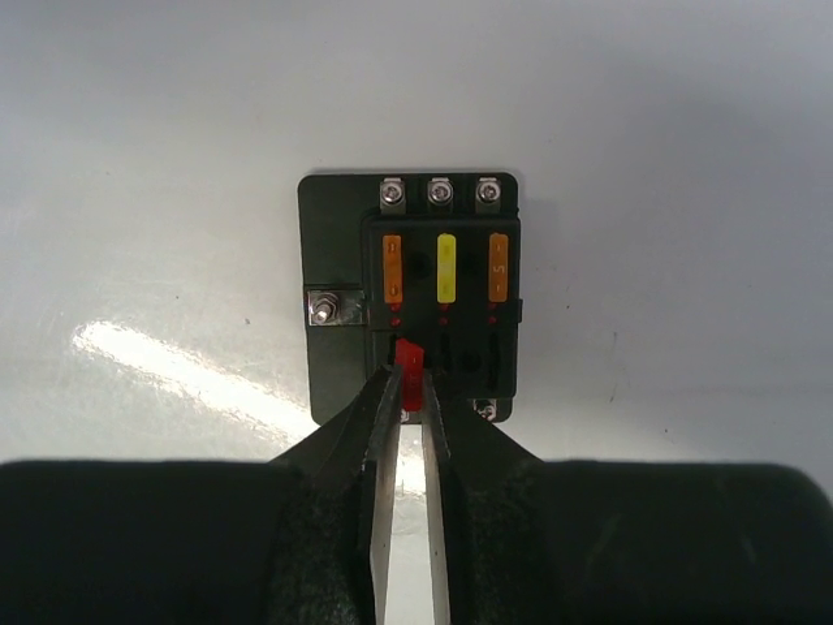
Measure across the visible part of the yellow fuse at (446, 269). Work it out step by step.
True size ≈ 2.0 cm
Edge pixels: (446, 233), (446, 304)
Size in pixels = 304 - 233 = 71 px
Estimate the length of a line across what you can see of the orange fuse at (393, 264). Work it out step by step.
True size ≈ 2.1 cm
Edge pixels: (393, 235), (393, 305)
Size in pixels = 305 - 235 = 70 px
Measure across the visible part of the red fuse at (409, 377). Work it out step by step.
True size ≈ 2.0 cm
Edge pixels: (409, 341), (409, 412)
Size in pixels = 412 - 341 = 71 px
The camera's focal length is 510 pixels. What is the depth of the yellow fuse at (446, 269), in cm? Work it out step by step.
Distance = focal length * true size / size in pixels = 510 * 2.0 / 71 = 14.4 cm
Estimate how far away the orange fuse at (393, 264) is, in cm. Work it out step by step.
Distance = focal length * true size / size in pixels = 510 * 2.1 / 70 = 15.3 cm
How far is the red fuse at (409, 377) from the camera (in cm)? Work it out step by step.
Distance = focal length * true size / size in pixels = 510 * 2.0 / 71 = 14.4 cm
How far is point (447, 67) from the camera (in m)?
0.159
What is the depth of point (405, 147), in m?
0.165
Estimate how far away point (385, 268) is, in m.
0.150
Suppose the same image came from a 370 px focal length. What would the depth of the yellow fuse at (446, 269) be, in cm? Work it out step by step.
Distance = focal length * true size / size in pixels = 370 * 2.0 / 71 = 10.4 cm
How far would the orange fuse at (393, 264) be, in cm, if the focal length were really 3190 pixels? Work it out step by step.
Distance = focal length * true size / size in pixels = 3190 * 2.1 / 70 = 95.7 cm
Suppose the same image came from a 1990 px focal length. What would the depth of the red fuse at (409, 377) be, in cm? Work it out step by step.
Distance = focal length * true size / size in pixels = 1990 * 2.0 / 71 = 56.1 cm
